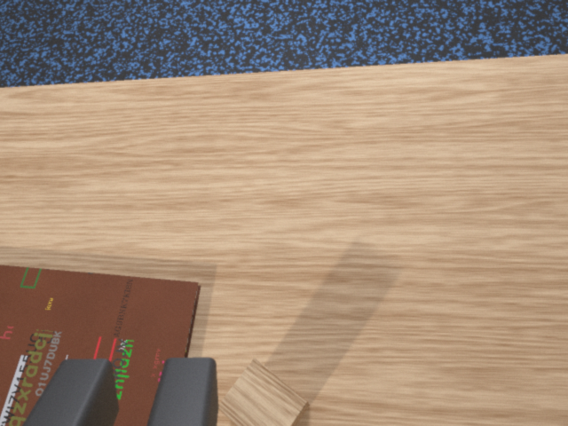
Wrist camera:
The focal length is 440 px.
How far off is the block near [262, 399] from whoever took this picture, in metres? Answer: The range from the camera to the block near [262, 399] is 0.253 metres.
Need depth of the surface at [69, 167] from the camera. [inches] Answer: The surface at [69, 167] lies at roughly 15.6 inches from the camera.
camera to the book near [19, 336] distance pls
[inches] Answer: The distance from the camera to the book near [19, 336] is 12.6 inches.
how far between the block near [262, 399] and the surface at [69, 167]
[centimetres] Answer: The real-world distance between the block near [262, 399] and the surface at [69, 167] is approximately 27.9 centimetres.
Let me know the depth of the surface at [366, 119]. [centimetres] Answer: The distance between the lens and the surface at [366, 119] is 39.3 centimetres.
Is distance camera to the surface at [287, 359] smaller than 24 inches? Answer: yes
